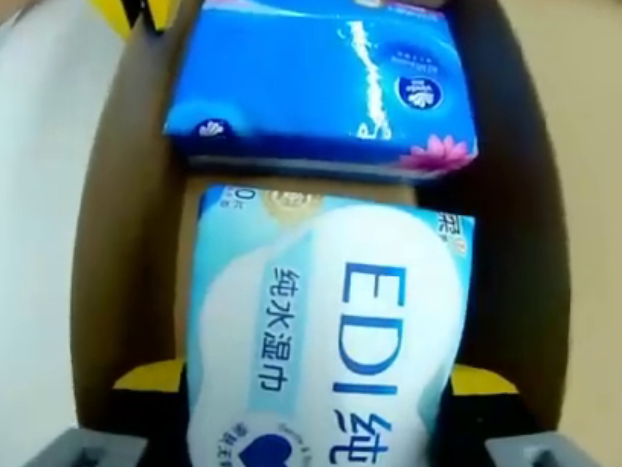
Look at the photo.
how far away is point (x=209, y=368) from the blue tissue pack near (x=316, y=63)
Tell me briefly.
approx 120 mm
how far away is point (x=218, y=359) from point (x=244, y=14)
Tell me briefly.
approx 145 mm
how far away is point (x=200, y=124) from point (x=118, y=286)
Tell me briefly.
approx 68 mm
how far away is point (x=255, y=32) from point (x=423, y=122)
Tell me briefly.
approx 84 mm
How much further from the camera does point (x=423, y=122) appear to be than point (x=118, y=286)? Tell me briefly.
Around 27 mm, I think.
